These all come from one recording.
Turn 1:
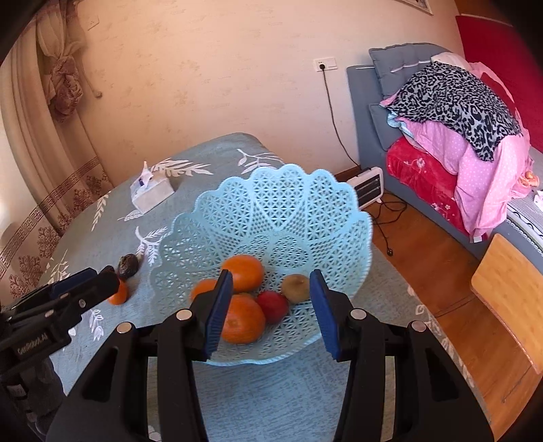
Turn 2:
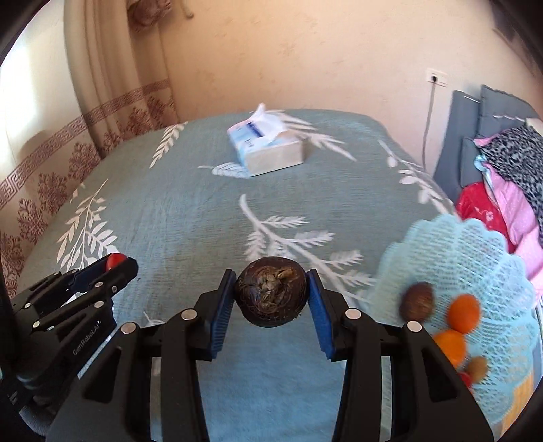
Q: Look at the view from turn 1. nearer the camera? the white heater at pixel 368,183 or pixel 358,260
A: Pixel 358,260.
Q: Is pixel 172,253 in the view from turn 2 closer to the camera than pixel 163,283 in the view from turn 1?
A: No.
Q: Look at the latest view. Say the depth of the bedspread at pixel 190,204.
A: Approx. 284 millimeters.
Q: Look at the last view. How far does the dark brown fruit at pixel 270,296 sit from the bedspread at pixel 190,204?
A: Approx. 225 millimeters.
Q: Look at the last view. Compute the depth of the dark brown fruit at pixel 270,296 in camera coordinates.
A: Approx. 101 millimeters.
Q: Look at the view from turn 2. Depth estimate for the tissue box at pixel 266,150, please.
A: Approx. 291 millimeters.
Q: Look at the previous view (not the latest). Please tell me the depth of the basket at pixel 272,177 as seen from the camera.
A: Approx. 252 millimeters.
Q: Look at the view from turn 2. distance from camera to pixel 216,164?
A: Approx. 353 millimeters.
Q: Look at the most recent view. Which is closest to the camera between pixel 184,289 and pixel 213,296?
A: Pixel 213,296.
